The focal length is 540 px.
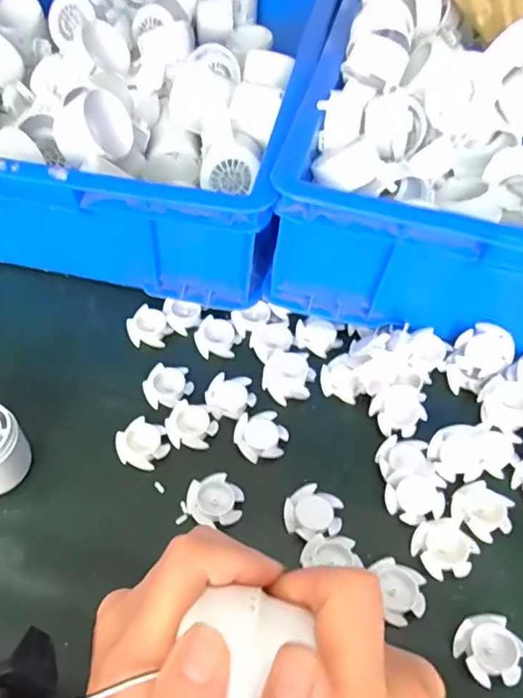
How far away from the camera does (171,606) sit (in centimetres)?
16.7

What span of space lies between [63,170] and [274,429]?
0.858ft

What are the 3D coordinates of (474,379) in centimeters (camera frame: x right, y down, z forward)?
(16.9, 2.8, 46.4)

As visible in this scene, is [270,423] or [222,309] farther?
[222,309]

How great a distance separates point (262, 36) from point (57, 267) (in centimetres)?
43.3

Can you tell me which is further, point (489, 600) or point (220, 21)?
point (220, 21)

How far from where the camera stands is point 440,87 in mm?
521

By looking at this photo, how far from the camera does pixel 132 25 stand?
675 millimetres

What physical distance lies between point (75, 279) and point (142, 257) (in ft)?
0.32

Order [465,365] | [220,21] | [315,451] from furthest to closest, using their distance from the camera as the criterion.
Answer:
[220,21]
[465,365]
[315,451]

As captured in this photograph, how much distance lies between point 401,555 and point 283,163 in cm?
29.5

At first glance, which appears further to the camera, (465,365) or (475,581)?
(465,365)

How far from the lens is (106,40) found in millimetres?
601

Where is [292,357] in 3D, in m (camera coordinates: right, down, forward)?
(0.024, 0.010, 0.460)

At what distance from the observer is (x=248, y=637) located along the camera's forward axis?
170 millimetres

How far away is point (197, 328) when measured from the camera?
1.621 ft

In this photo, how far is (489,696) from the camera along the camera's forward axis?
327mm

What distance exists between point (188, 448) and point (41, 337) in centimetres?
18.1

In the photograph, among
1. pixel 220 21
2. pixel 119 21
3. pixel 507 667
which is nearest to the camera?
pixel 507 667

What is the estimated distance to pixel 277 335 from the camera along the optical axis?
49.1cm

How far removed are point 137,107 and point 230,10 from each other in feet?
0.93

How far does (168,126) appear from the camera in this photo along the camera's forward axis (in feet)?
1.92

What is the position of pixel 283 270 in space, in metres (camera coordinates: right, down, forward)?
(0.016, -0.063, 0.478)
